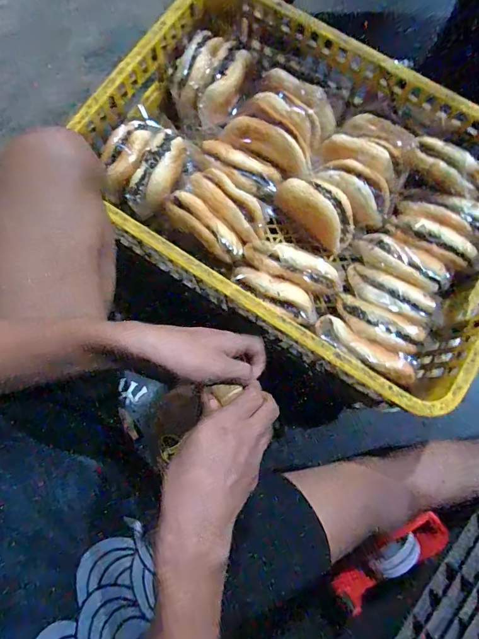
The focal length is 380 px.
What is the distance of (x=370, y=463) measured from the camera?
571 millimetres

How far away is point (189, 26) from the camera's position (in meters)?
0.62

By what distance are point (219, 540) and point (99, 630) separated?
13.5 centimetres

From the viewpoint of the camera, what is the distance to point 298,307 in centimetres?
55.7

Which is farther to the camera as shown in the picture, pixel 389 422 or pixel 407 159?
pixel 389 422

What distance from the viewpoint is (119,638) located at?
308mm

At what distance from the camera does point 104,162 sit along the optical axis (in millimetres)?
591

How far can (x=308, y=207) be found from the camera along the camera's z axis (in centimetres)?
62.1

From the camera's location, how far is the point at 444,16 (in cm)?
94.7

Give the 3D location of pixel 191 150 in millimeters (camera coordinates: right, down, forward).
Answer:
(-81, -284, 640)

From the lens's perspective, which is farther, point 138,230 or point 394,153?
point 394,153

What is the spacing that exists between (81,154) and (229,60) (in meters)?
0.35

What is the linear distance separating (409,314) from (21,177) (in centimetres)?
52.7

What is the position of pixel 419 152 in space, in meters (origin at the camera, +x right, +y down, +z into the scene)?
(0.265, -0.246, 0.560)

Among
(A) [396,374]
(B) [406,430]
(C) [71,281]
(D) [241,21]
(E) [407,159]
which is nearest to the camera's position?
(C) [71,281]

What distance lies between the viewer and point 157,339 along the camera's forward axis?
1.044ft

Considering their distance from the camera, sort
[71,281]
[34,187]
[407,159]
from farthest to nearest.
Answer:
[407,159], [71,281], [34,187]

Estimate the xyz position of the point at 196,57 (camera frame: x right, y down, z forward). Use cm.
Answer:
(-7.0, -42.8, 61.8)

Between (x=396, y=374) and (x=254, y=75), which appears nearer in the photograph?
(x=396, y=374)

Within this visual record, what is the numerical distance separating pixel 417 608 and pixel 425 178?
73.3 centimetres

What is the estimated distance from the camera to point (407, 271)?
0.56 meters

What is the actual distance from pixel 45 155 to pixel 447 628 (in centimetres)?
85.8

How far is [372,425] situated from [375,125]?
59.6 cm
